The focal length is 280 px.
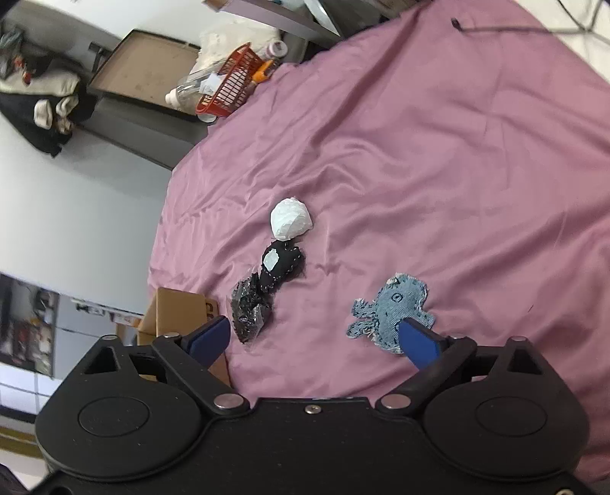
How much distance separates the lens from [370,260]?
9.61 inches

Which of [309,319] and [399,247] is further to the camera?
[309,319]

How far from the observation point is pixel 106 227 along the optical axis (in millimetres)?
1271

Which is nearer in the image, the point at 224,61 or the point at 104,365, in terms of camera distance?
the point at 104,365

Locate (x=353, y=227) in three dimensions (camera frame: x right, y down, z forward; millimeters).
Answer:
(37, -22, 259)

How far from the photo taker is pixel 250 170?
0.417 meters

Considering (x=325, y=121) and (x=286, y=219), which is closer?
(x=286, y=219)

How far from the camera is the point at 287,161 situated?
0.365 metres

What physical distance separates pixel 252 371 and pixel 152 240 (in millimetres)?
1483

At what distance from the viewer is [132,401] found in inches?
1.90

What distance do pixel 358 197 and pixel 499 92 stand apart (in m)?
0.179

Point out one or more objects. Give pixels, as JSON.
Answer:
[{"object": "black cable", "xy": [496, 29]}]

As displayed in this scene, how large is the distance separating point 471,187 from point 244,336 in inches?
10.69

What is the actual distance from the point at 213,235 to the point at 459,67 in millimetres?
431

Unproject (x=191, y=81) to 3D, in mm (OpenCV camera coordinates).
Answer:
(-354, -494, 667)

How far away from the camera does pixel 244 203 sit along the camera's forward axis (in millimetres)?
410

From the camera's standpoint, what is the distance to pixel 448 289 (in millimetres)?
190

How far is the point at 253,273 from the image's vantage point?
1.115 ft
